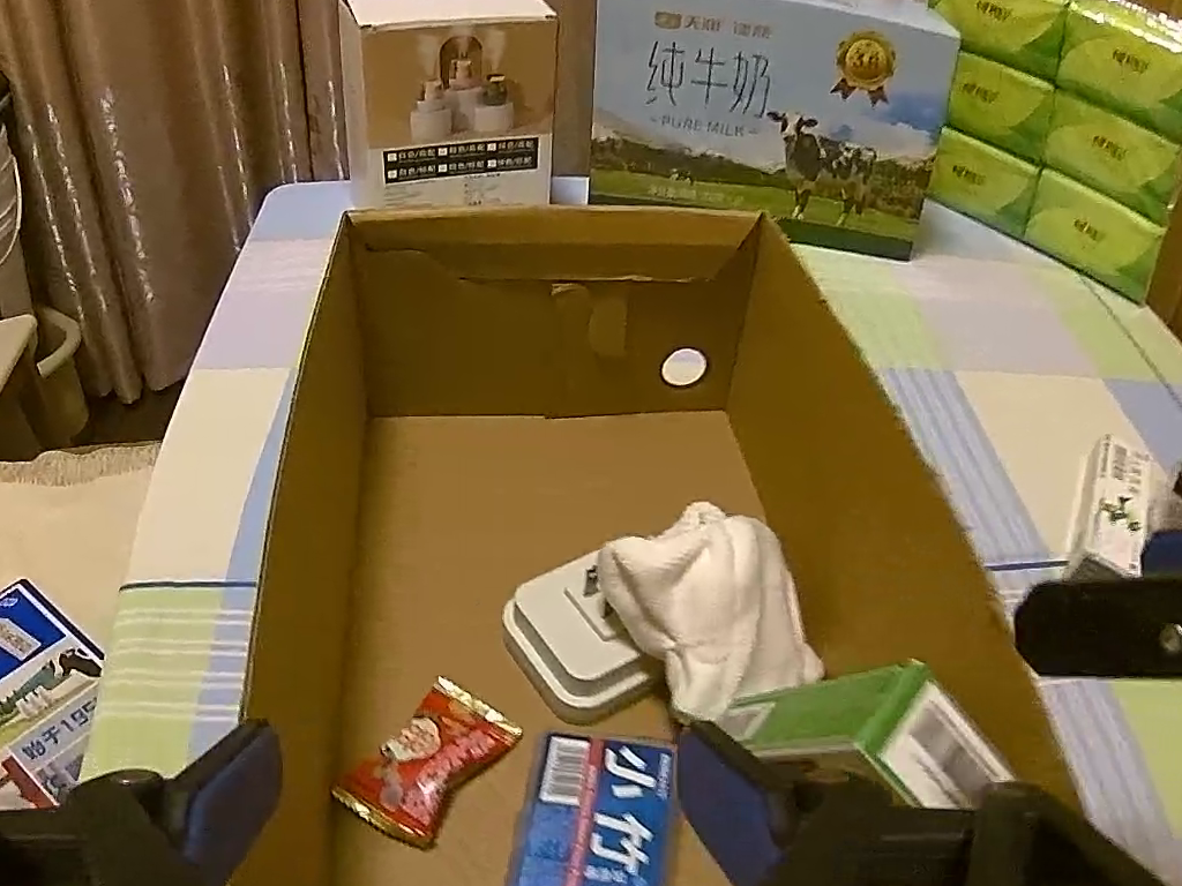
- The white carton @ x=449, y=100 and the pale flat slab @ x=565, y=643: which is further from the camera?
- The white carton
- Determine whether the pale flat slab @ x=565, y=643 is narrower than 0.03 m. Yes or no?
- No
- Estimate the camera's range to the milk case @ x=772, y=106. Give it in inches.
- 22.1 in
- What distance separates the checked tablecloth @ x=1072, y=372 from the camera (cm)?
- 52.7 cm
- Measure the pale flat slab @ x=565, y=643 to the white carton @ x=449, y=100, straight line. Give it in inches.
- 15.0 in
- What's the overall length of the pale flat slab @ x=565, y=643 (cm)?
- 6.5 cm
